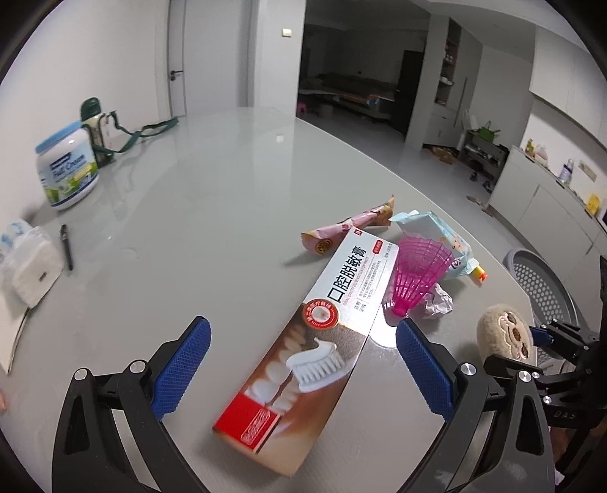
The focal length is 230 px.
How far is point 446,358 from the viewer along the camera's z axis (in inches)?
2.84

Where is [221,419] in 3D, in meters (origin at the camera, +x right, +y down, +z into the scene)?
(-0.045, 0.091, 0.099)

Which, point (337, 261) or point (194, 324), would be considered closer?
point (194, 324)

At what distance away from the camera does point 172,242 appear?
0.794 feet

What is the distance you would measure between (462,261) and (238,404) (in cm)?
23.2

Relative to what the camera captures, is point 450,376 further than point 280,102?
No

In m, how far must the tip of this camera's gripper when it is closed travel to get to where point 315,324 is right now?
0.023

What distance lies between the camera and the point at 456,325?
0.633ft

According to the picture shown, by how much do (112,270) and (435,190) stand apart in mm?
2567

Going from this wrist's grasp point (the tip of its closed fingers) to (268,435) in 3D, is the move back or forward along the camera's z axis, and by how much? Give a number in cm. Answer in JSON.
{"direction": "back", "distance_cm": 3.4}

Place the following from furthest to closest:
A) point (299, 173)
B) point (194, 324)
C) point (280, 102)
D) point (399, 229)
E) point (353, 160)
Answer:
point (280, 102), point (353, 160), point (299, 173), point (399, 229), point (194, 324)

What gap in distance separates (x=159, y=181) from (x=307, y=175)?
0.266 meters

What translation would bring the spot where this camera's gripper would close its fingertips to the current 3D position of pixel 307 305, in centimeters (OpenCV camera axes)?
(0.3, 0.1, 2.8)

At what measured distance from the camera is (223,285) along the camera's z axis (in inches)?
8.23

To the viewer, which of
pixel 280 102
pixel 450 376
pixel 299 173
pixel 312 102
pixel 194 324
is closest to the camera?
pixel 450 376

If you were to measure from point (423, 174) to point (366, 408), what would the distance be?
2.784 meters

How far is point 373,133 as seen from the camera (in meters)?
3.327

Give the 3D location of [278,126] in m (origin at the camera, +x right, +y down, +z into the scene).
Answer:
(-0.072, -0.369, 0.599)

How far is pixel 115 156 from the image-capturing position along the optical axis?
1.491ft

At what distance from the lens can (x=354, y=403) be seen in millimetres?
143

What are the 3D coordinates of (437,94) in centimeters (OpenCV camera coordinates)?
(209.2, -247.8, 253.5)

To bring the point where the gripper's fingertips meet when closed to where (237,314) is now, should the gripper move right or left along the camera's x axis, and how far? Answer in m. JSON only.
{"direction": "left", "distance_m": 0.057}

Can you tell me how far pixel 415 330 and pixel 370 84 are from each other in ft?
18.570

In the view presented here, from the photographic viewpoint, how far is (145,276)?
0.204 meters

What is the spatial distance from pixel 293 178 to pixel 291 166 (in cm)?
4.9

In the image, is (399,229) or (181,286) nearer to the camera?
(181,286)

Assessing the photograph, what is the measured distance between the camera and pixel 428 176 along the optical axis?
233.8cm
